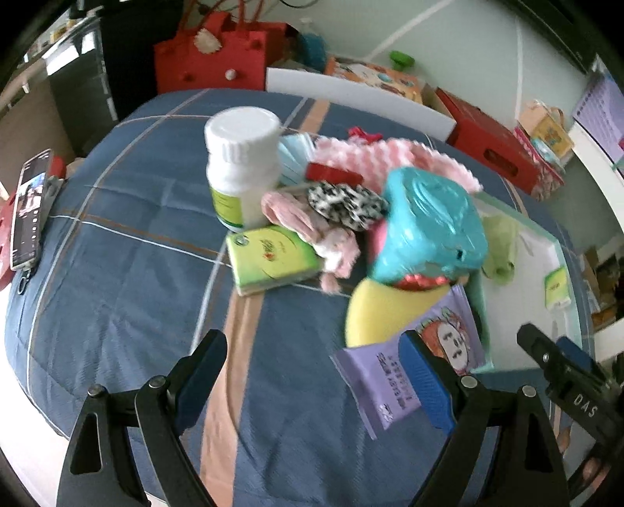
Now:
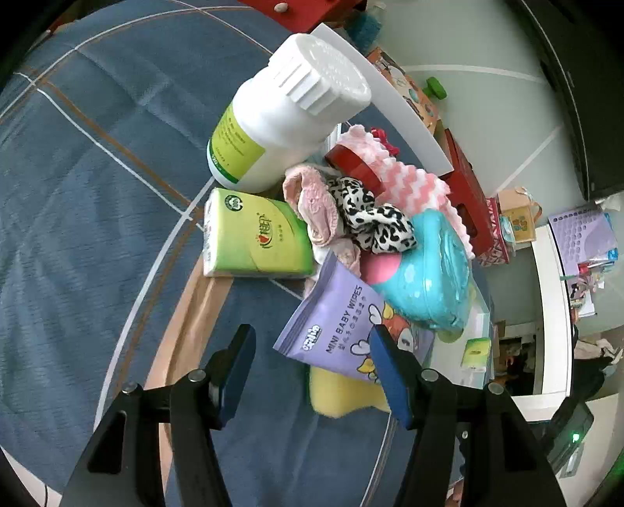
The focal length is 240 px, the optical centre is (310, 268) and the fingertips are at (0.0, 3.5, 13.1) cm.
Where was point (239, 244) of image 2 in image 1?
[252, 266]
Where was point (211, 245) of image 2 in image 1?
[235, 274]
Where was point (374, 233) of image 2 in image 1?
[349, 213]
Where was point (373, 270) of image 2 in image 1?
[375, 243]
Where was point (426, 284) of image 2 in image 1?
[404, 231]
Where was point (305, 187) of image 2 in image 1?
[273, 208]
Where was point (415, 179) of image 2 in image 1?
[381, 152]
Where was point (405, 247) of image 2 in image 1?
[377, 211]
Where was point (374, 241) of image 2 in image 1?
[352, 218]
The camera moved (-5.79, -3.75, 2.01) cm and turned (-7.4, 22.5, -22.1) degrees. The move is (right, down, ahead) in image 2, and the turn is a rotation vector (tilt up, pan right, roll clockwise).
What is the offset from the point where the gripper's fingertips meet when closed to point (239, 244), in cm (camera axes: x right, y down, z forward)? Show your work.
Same point in image 1: (252, 266)
Lens distortion: small
Corrected for the turn = (252, 266) rotated by (7.4, -22.5, 22.1) degrees = (149, 184)
Shift in x = 149 - 239 = -90 px
Pixels from centre = 149 - 310 = -161 px
Depth = (focal length * move right - pixels from centre * move ahead) / shift = (240 * (-5.79) - (-161) * 2.01) / (-90) = (-1389.6 - (-323.61)) / (-90) = -1065.99 / (-90) = 11.8 cm
Right of the camera = (x - centre x) * depth / focal length = (239 - 310) * 11.8 / 240 = -3.5 cm
Down from the camera = (y - centre y) * depth / focal length = (244 - 268) * 11.8 / 240 = -1.2 cm
Offset = (right, down, depth) - fingertips = (-3.5, -1.2, 11.8) - (0.0, 3.5, 13.1) = (-3.5, -4.7, -1.3) cm
Between the fingers? no
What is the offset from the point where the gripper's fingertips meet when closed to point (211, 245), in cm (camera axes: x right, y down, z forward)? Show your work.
Same point in image 1: (235, 274)
Lens distortion: small
Corrected for the turn = (235, 274) rotated by (7.4, -22.5, 22.1) degrees = (121, 183)
Shift in x = 121 - 211 = -90 px
Pixels from centre = 121 - 310 = -189 px
Depth = (focal length * move right - pixels from centre * move ahead) / shift = (240 * (-5.79) - (-189) * 2.01) / (-90) = (-1389.6 - (-379.89)) / (-90) = -1009.71 / (-90) = 11.2 cm
Right of the camera: about -4.9 cm
Down from the camera: about -1.1 cm
Offset = (right, down, depth) - fingertips = (-4.9, -1.1, 11.2) - (0.0, 3.5, 13.1) = (-4.9, -4.6, -1.9) cm
Between the fingers? no
